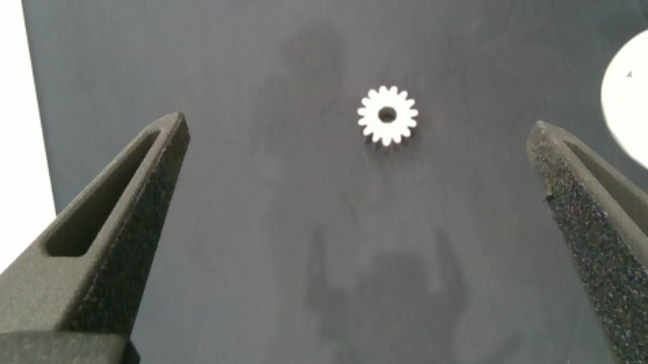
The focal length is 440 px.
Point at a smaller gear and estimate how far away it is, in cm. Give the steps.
Position in the image: (386, 112)
Edge pixels: (379, 87), (396, 143)
Size in the image = √((396 − 379)² + (143 − 87)²) = 59 px
Physical size ≈ 5.1 cm
Depth = focal length × physical size ÷ size in the image = 440 × 5.1 ÷ 59 = 38.0 cm
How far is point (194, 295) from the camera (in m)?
0.401
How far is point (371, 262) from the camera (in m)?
0.385
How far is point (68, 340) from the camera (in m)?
0.063
